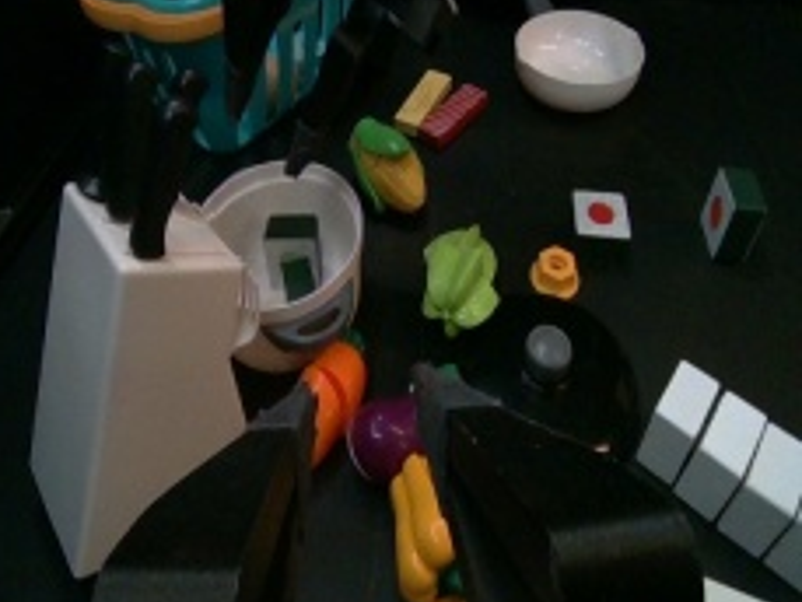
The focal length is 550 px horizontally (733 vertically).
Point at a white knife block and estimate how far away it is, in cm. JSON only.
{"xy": [138, 383], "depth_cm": 29.1}
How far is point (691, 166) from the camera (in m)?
0.516
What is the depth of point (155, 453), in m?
0.313
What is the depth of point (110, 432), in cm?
29.2
